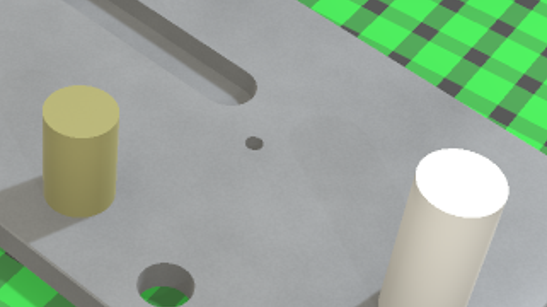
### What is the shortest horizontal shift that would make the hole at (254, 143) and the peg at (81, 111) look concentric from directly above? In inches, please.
2.0 inches

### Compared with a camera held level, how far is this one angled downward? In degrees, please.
45°

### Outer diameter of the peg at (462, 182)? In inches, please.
0.8 inches

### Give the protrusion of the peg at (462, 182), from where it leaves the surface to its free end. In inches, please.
1.8 inches

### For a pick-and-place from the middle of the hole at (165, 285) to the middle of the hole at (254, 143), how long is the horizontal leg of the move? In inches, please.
2.2 inches

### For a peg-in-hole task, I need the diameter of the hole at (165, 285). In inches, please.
0.6 inches

